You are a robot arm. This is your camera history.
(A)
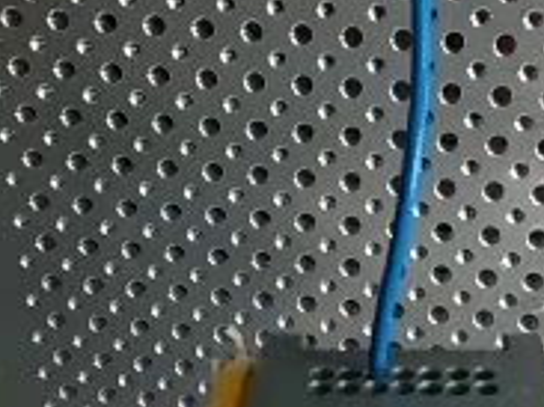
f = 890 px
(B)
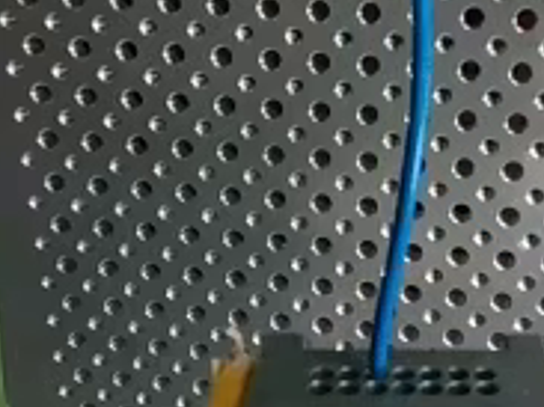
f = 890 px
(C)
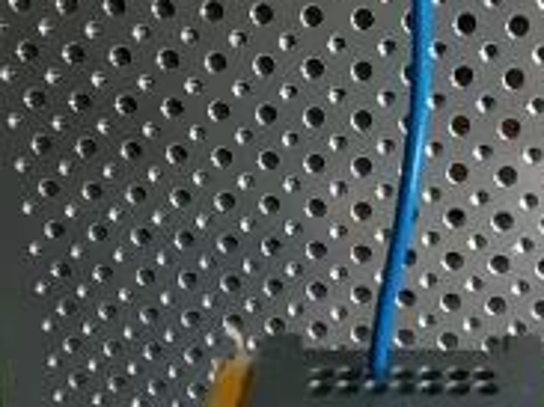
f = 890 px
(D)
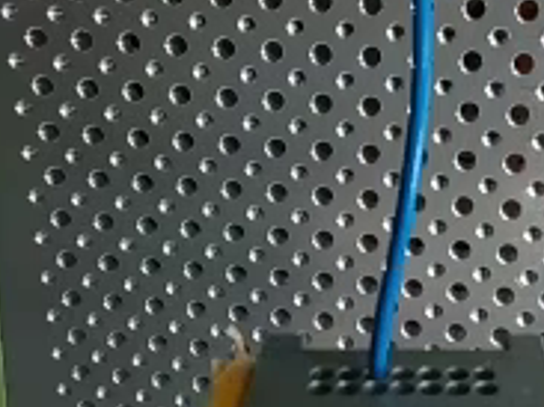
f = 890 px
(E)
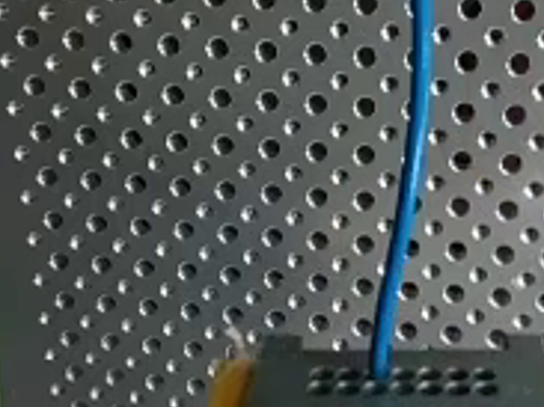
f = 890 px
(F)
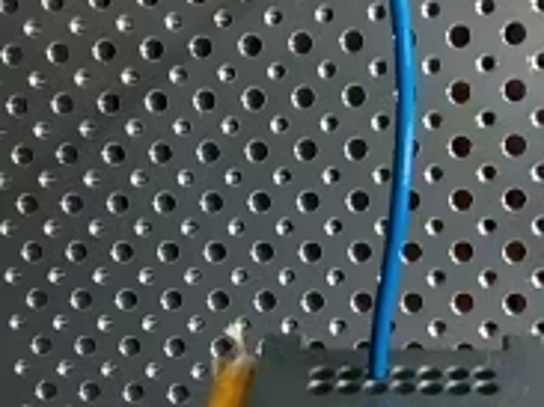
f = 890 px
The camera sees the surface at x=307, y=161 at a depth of 350 mm.
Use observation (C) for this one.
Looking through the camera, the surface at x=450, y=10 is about 341 mm away.
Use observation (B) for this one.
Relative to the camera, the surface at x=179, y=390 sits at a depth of 441 mm.
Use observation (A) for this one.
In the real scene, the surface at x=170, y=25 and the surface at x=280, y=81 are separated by 49 mm, point to point.
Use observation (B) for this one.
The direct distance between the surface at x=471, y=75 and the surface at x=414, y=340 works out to 123 mm.
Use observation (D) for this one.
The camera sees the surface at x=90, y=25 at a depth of 385 mm.
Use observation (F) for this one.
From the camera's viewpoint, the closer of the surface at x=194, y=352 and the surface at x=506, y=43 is the surface at x=506, y=43.
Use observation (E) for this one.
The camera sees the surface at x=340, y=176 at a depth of 377 mm.
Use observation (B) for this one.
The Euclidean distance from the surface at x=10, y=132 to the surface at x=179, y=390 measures 142 mm.
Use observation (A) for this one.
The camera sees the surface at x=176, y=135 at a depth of 391 mm.
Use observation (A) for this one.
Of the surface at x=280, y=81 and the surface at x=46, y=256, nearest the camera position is the surface at x=280, y=81.
